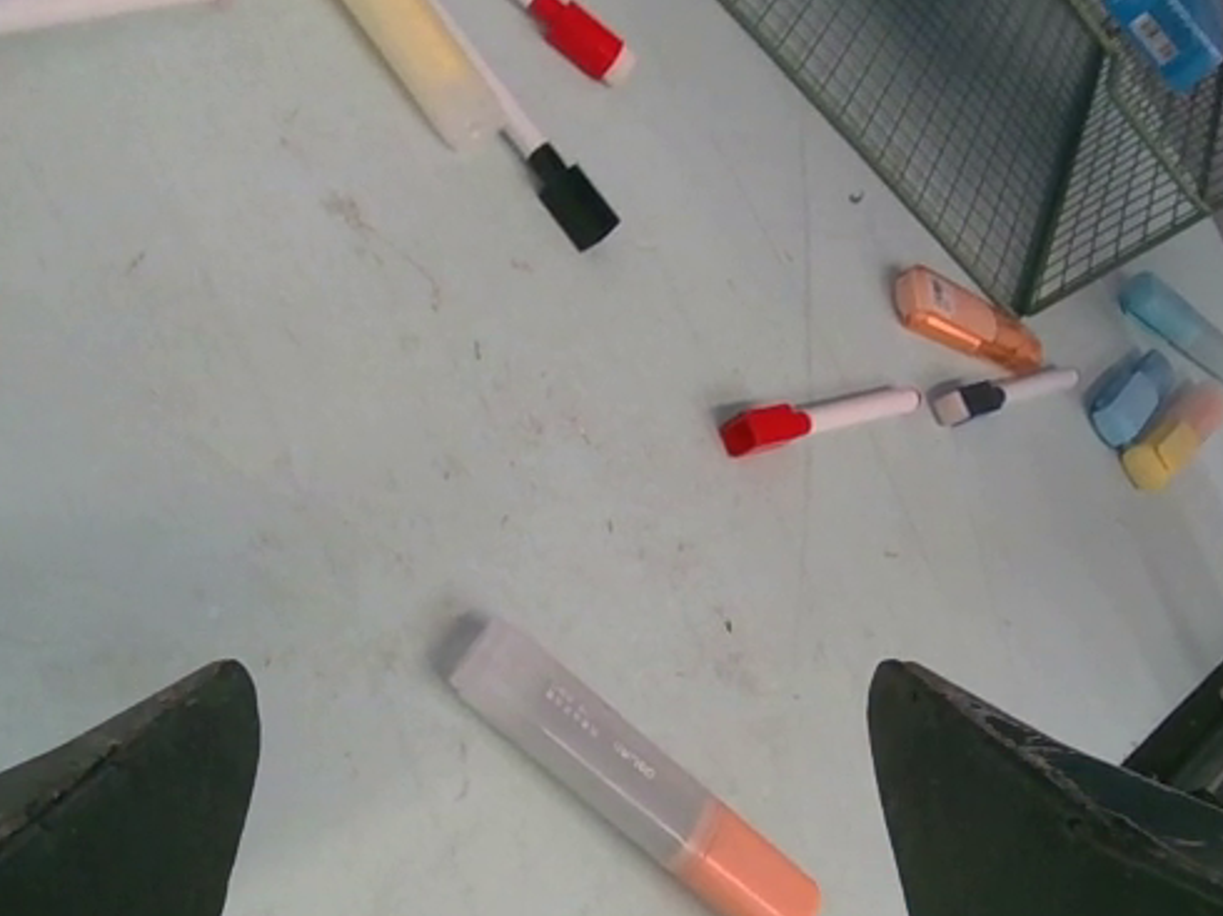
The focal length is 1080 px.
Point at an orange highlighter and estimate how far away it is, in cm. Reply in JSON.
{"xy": [512, 685], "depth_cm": 26.4}
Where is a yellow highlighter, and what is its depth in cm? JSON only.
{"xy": [1154, 460], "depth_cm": 48.9}
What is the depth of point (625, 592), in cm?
30.8
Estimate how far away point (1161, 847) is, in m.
0.08
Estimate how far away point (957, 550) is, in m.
0.41
